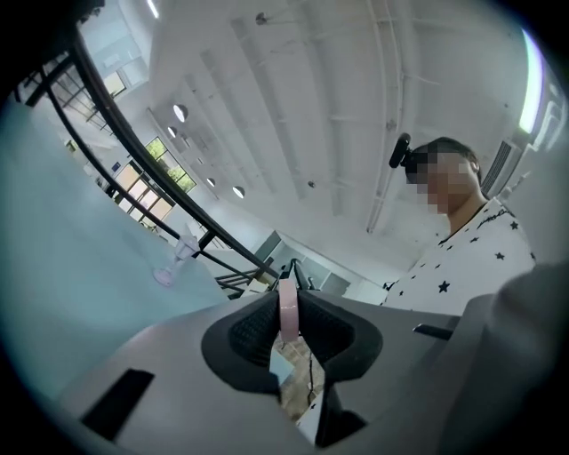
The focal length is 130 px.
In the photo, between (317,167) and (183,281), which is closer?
(183,281)

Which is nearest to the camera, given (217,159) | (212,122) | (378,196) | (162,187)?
(162,187)

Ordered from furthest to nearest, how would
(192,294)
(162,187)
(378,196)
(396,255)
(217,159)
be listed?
1. (217,159)
2. (396,255)
3. (378,196)
4. (162,187)
5. (192,294)

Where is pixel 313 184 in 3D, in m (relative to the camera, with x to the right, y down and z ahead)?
(0.601, -0.912, 2.821)

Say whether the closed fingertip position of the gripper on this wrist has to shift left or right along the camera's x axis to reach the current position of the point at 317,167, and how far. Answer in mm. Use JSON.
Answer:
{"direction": "right", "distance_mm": 837}

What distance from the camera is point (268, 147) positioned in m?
3.81

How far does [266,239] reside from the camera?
5164mm

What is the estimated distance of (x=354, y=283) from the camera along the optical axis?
14.668ft

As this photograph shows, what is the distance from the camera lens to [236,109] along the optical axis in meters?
3.11

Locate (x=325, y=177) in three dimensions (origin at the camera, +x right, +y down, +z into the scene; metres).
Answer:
(1.069, -1.308, 3.391)

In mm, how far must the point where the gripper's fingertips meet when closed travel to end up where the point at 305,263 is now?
5722

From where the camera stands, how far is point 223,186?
6776mm

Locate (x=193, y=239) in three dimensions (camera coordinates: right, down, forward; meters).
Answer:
(-0.303, 0.044, 0.391)

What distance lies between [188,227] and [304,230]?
606.0 centimetres

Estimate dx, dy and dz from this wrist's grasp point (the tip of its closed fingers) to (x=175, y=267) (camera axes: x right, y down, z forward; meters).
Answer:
(-0.388, 0.091, 0.268)

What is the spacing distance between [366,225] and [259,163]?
409.4 cm

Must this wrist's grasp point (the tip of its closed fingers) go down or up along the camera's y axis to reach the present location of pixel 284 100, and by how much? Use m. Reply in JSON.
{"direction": "up", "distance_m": 2.788}

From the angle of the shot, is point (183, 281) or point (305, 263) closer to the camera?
point (183, 281)

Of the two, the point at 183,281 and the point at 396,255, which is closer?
the point at 183,281

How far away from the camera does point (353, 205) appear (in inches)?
136.95

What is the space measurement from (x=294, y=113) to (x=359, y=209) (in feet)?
9.47

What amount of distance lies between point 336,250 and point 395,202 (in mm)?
2110

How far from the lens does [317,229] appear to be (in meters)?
4.43

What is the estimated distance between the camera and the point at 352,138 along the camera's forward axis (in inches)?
83.54

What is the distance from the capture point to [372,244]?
351.3 centimetres

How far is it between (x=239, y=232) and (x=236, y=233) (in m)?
0.13

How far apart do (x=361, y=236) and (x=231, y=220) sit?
5.37 metres
